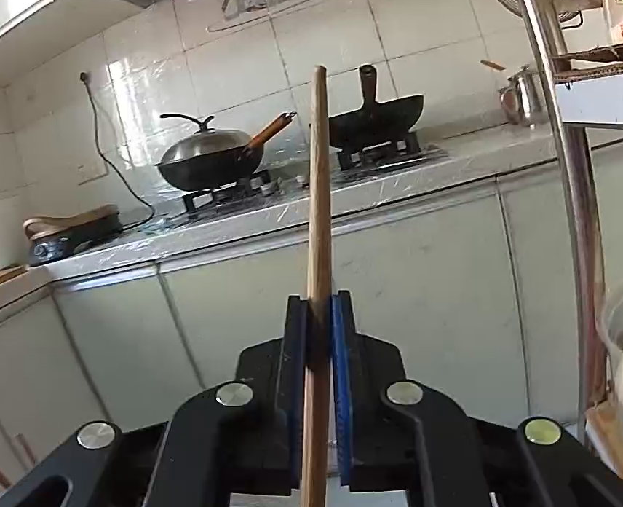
Query: Quick one: the surface at (202, 152) nearer the lens than the surface at (354, 263)? Yes or no?
Result: No
Query: Quick one: the surface at (151, 85) nearer the lens than the surface at (557, 241)? Yes or no?
Result: No
Query: Quick one: the surface at (481, 264) nearer the lens than the surface at (458, 1)? Yes or no?
Result: Yes
Query: I'd like the distance from the camera to the surface at (508, 116). (in inches) Reply in plain English.
Result: Measured from the camera, the surface at (508, 116) is 48.4 inches away.
Query: What is the true 3D distance from the surface at (202, 152) to the surface at (481, 264) (inches)? Reply in plain English.
Result: Going straight from the surface at (202, 152) to the surface at (481, 264) covers 30.0 inches.
